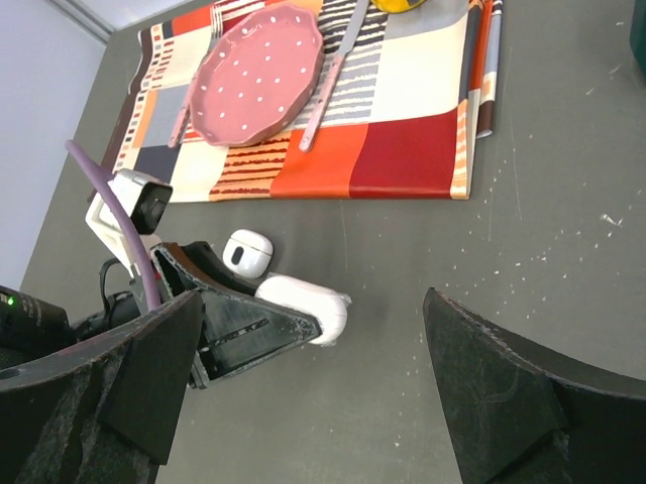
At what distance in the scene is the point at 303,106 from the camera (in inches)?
17.16

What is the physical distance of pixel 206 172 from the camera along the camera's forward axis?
0.489 m

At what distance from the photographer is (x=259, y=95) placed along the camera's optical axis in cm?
47.2

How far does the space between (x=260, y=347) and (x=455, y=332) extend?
17.3 cm

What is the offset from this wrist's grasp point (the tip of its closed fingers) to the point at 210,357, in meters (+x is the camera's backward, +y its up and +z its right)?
(-0.110, -0.054, -0.070)

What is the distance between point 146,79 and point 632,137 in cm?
64.6

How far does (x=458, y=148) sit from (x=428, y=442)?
22.9 centimetres

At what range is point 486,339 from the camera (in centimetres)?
9.7

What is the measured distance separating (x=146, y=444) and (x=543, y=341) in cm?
25.9

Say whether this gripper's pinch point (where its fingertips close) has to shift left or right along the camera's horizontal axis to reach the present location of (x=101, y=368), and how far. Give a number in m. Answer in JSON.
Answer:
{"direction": "left", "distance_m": 0.041}

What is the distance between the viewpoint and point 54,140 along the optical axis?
2.352 feet

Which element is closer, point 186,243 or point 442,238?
point 442,238

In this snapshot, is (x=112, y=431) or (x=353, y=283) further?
(x=353, y=283)

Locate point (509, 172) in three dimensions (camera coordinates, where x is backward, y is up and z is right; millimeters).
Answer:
(-314, 58, 149)

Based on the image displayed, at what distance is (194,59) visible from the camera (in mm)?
580

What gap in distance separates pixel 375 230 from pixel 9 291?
0.886 feet

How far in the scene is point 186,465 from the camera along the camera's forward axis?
0.377 m

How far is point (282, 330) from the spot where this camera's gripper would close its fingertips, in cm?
12.2

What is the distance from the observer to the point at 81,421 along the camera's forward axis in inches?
2.86

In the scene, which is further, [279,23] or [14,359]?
[279,23]

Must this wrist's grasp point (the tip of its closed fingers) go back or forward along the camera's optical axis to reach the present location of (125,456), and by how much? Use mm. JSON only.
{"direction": "back", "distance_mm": 60}

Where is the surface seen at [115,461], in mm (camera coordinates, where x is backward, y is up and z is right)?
(-85, -47, -45)

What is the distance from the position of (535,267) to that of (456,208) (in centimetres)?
7.6

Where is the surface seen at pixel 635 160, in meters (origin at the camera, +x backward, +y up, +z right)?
(-0.274, 0.059, 0.219)

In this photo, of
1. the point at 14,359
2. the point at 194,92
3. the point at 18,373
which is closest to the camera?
the point at 18,373

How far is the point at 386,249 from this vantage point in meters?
0.345

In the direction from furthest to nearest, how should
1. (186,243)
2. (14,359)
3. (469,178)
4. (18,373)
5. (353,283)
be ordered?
(186,243), (353,283), (469,178), (14,359), (18,373)
